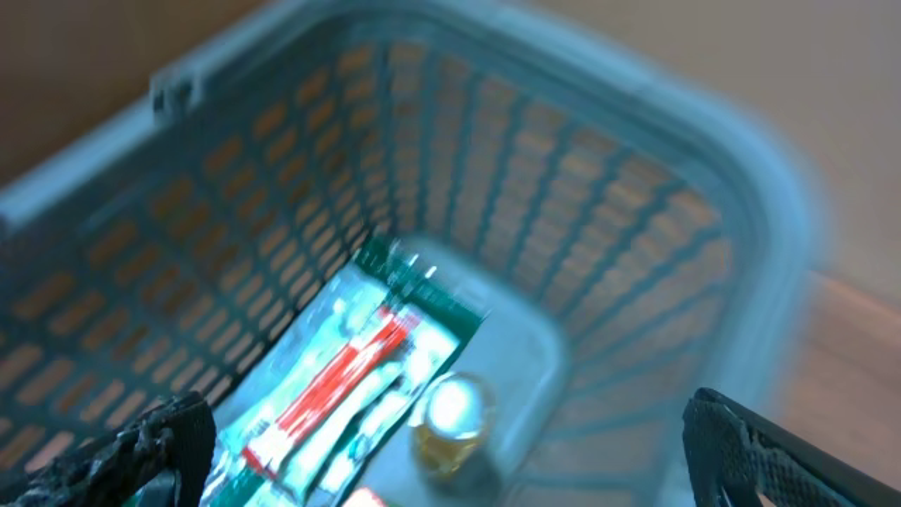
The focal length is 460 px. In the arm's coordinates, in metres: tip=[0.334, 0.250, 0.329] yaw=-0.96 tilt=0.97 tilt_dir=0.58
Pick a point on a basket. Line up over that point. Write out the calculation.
Basket: pixel (442, 121)
Spot straight below the gripper: (437, 485)
Gap right in the image ≈ -0.002 m
Gap up in the image ≈ 0.232 m
Image right, in the arm's axes = (cos(yaw), sin(yaw)) = (cos(-0.96), sin(-0.96)) = (0.574, -0.819)
Image up, in the arm's axes = (-sin(yaw), cos(yaw)) = (0.819, 0.574)
Move = gap right × image right + gap up × image up = -0.002 × (0.574, -0.819) + 0.232 × (0.819, 0.574) = (0.189, 0.135) m
New position = tip + move = (0.334, 0.250) + (0.189, 0.135) = (0.523, 0.385) m
Distance to move = √(0.189² + 0.135²) = 0.232 m
Lined up to begin with (within 0.02 m)? 0.232 ≥ 0.02, so no
